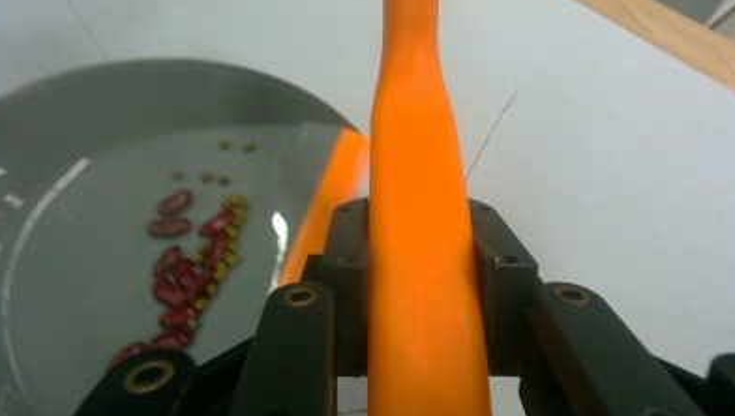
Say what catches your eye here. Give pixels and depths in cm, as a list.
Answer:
- orange tool handle (419, 246): 8.5 cm

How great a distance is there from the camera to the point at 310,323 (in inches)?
2.54

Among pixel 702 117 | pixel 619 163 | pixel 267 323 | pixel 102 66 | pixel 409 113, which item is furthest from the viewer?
pixel 702 117

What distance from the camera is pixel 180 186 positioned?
0.643 ft

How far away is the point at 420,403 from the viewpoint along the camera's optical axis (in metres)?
0.069

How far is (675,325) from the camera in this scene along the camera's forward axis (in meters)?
0.168

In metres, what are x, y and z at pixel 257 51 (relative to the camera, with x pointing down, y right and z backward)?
(-0.096, -0.067, -0.250)

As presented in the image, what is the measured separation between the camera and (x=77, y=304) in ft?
0.536

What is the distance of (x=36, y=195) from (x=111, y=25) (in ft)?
0.425

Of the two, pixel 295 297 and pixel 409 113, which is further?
pixel 409 113

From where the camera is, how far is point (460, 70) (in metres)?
0.248

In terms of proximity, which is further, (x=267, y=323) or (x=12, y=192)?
(x=12, y=192)

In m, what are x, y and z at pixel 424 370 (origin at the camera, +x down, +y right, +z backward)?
(0.029, 0.010, -0.072)

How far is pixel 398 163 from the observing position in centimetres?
9.7

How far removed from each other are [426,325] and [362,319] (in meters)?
0.012

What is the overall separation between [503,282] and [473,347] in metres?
0.013

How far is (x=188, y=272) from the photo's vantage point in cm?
17.1

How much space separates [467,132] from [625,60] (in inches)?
5.20
